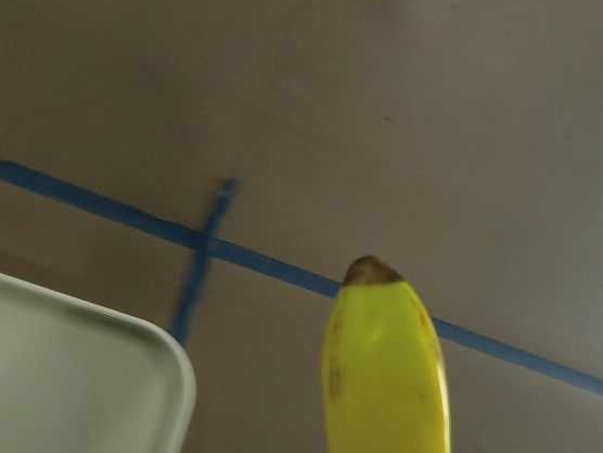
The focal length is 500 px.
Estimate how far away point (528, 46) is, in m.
0.359
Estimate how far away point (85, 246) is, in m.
0.253
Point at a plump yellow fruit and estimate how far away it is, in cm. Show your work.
Position in the image: (382, 365)
Edges: (322, 378), (444, 370)
Apparent span = √((444 - 322)² + (378 - 370)²) = 122 px
True span ≈ 3.0 cm
Distance = focal length · true span / apparent span = 500 · 3.0 / 122 = 12.3 cm
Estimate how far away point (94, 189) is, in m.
0.255
